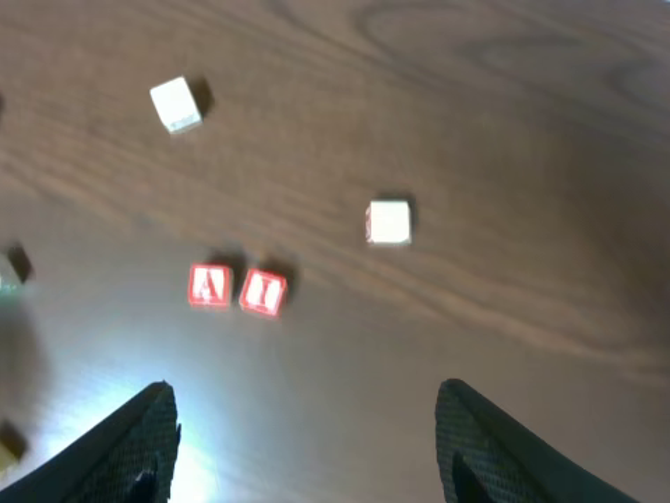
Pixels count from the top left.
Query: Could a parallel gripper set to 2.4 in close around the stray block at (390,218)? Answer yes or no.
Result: Yes.
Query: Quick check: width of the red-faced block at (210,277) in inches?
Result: 1.3 in.
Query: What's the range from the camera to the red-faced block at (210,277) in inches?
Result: 14.1 in.
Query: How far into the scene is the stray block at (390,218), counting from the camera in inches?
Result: 14.3 in.
